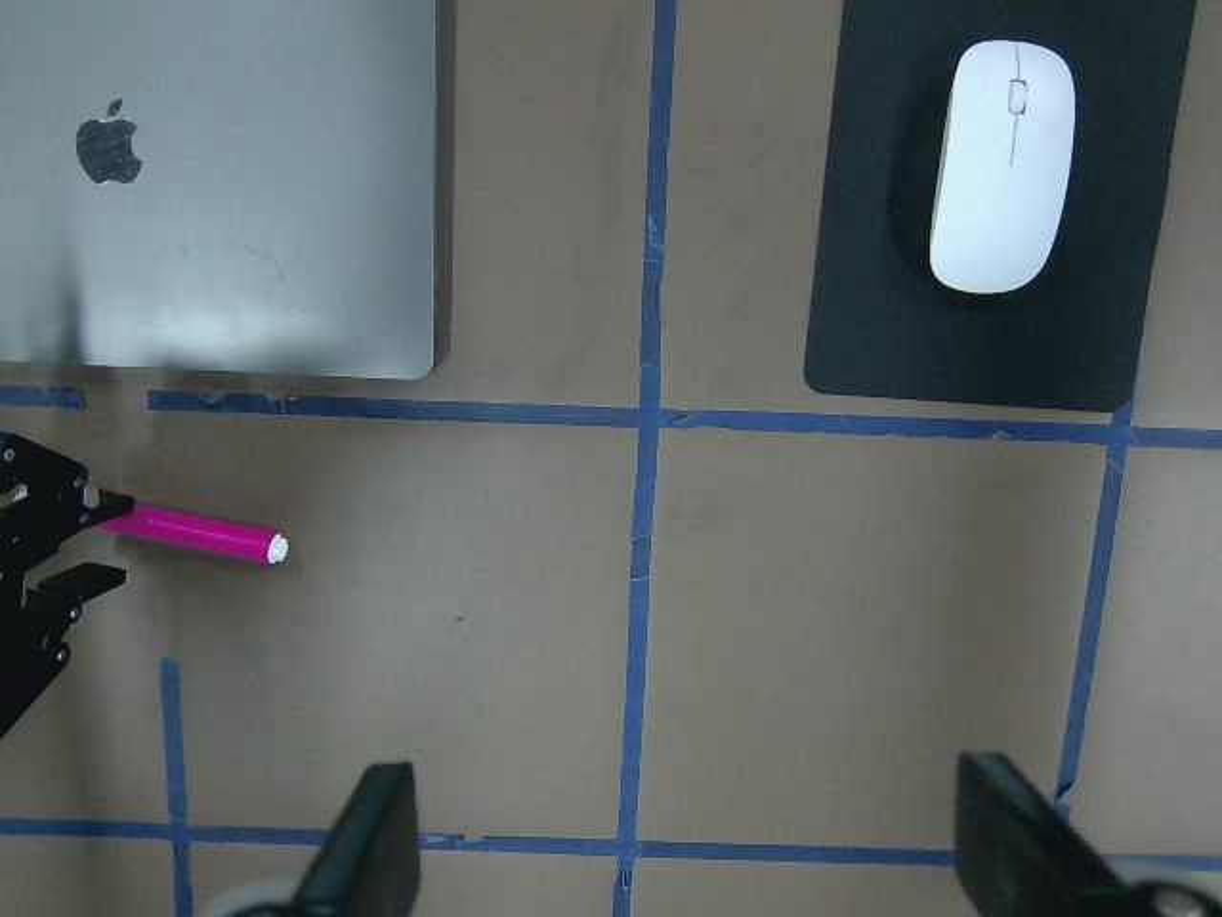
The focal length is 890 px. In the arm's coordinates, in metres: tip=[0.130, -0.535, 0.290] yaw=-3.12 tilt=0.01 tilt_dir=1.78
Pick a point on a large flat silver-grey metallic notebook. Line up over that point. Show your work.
Large flat silver-grey metallic notebook: at (247, 213)
Going straight down, the gripper lands at: (639, 502)
Error right in the picture: about -0.183 m
Error up in the picture: about 0.147 m
Picture right, in the arm's axes = (cos(yaw), sin(yaw)) = (cos(-3.12), sin(-3.12)) = (-1.000, -0.022)
Picture up, in the arm's axes = (-sin(yaw), cos(yaw)) = (0.022, -1.000)
Move = error right * picture right + error up * picture up = -0.183 * (-1.000, -0.022) + 0.147 * (0.022, -1.000) = (0.186, -0.143) m
New position = tip + move = (0.130, -0.535) + (0.186, -0.143) = (0.316, -0.678) m
Distance to move = sqrt(0.186^2 + (-0.143)^2) = 0.235 m
Lined up before the move (within 0.02 m)? 0.235 >= 0.02, so no
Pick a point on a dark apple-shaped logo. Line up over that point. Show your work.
Dark apple-shaped logo: at (111, 148)
Going straight down, the gripper lands at: (639, 502)
Error right in the picture: about -0.243 m
Error up in the picture: about 0.178 m
Picture right, in the arm's axes = (cos(yaw), sin(yaw)) = (cos(-3.12), sin(-3.12)) = (-1.000, -0.022)
Picture up, in the arm's axes = (-sin(yaw), cos(yaw)) = (0.022, -1.000)
Move = error right * picture right + error up * picture up = -0.243 * (-1.000, -0.022) + 0.178 * (0.022, -1.000) = (0.247, -0.173) m
New position = tip + move = (0.130, -0.535) + (0.247, -0.173) = (0.377, -0.708) m
Distance to move = sqrt(0.247^2 + (-0.173)^2) = 0.302 m
Lined up before the move (within 0.02 m)? 0.302 >= 0.02, so no
